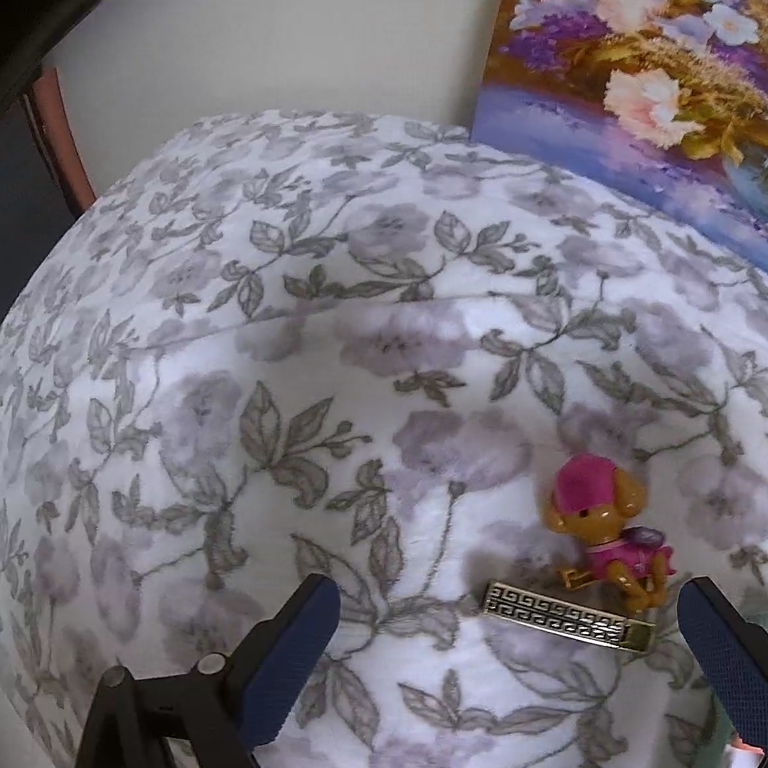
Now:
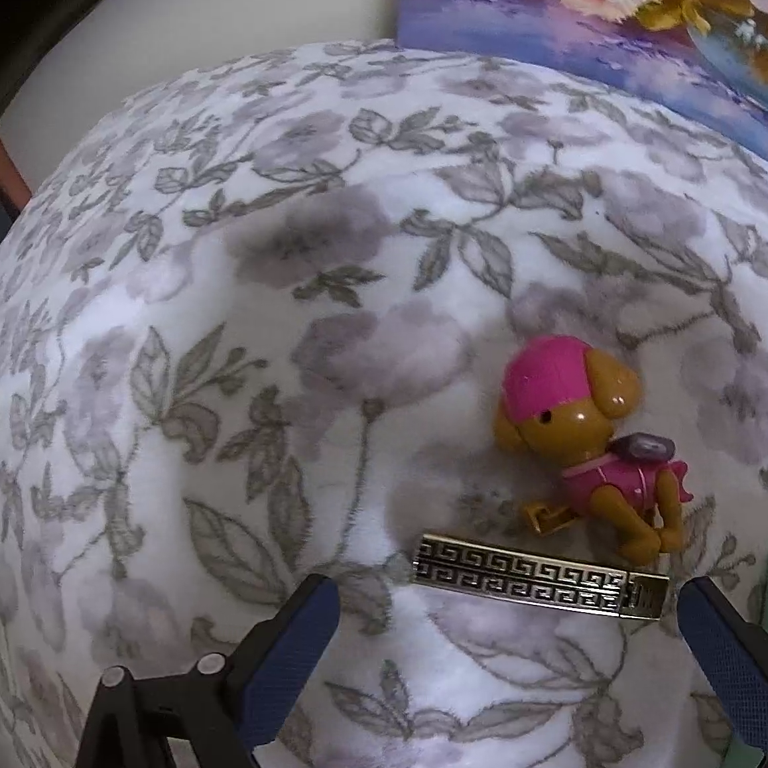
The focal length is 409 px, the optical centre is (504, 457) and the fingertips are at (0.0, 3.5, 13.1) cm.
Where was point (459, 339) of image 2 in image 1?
[522, 444]
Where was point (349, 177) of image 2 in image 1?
[436, 285]
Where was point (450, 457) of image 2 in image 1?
[511, 530]
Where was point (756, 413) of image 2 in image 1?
[731, 512]
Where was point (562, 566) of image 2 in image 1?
[583, 610]
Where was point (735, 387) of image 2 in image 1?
[718, 492]
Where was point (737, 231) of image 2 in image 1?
[737, 361]
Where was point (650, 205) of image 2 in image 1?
[671, 341]
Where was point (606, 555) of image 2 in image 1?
[612, 607]
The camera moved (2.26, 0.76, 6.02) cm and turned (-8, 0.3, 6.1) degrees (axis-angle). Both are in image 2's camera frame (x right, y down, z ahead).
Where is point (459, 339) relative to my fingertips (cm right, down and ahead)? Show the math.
Match in image 1: (522, 444)
Lens distortion: small
Corrected for the turn = (522, 444) rotated by (8, -0.3, -6.1) degrees = (516, 385)
Parallax in x = 516 − 459 = 57 px
Pixels from centre = 516 − 504 = 12 px
Depth = (focal length × move right − pixels from centre × move ahead) ÷ parallax = (409 × 2.26 − 12 × 6.02) ÷ 57 = (924.34 − 72.24) ÷ 57 = 852.1 ÷ 57 = 14.9 cm
Right of the camera ≈ -1.7 cm
Down from the camera ≈ -4.5 cm
From the fingertips = (right, down, depth) − fingertips = (-1.7, -4.5, 14.9) − (0.0, 3.5, 13.1) = (-1.7, -8.0, 1.8) cm
Between the fingers? no
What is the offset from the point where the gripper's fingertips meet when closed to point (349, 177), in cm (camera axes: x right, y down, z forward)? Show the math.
Match in image 1: (436, 285)
Lens distortion: too large to triangulate
Depth ≈ 16.2 cm
Right of the camera ≈ -8.0 cm
Down from the camera ≈ -14.4 cm
From the fingertips = (right, down, depth) − fingertips = (-8.0, -14.4, 16.2) − (0.0, 3.5, 13.1) = (-8.0, -17.9, 3.1) cm
Between the fingers? no
